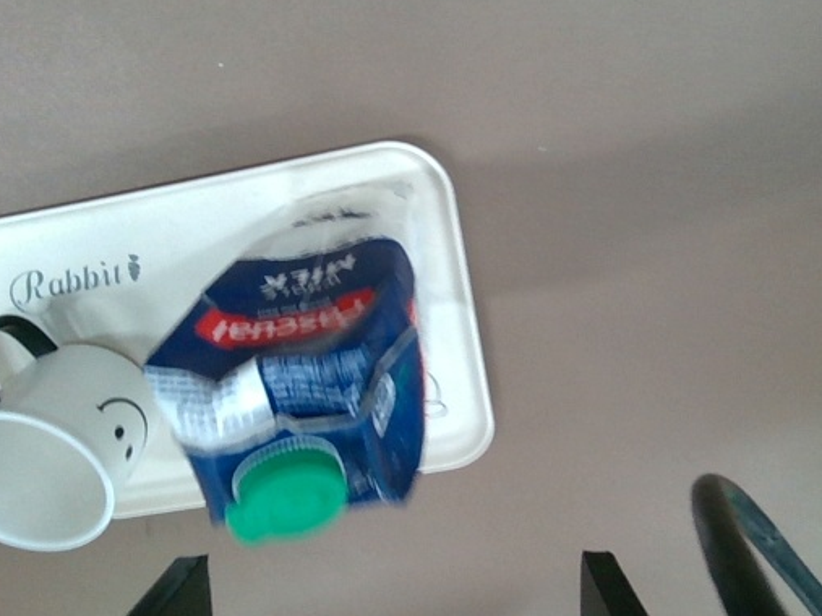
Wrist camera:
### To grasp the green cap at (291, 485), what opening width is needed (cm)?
3.2 cm

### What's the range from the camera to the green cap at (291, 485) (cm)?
17.9 cm

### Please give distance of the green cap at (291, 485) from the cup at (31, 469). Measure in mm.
277 mm

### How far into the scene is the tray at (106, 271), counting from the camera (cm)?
36.7 cm

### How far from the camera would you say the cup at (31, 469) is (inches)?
14.5 in

